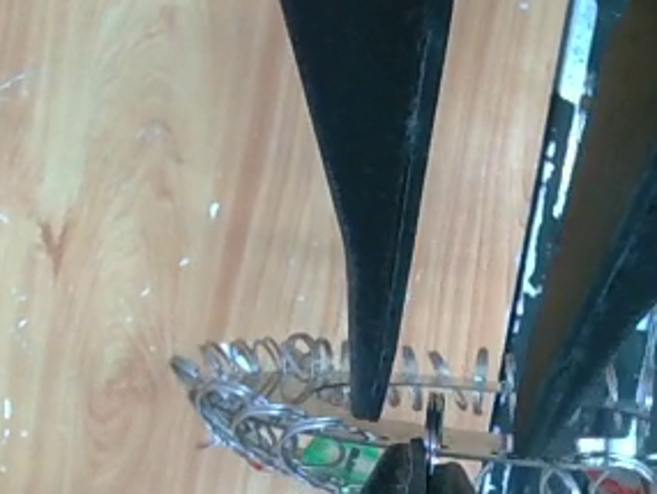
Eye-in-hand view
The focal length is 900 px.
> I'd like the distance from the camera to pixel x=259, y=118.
Depth: 40.9 centimeters.
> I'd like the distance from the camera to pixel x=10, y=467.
Depth: 40.5 centimeters.
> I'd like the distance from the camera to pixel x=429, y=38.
Depth: 9.3 centimeters.
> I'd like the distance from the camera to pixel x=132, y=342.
Depth: 40.6 centimeters.
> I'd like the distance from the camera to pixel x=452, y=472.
Depth: 12.3 centimeters.
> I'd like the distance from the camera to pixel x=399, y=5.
Depth: 9.0 centimeters.
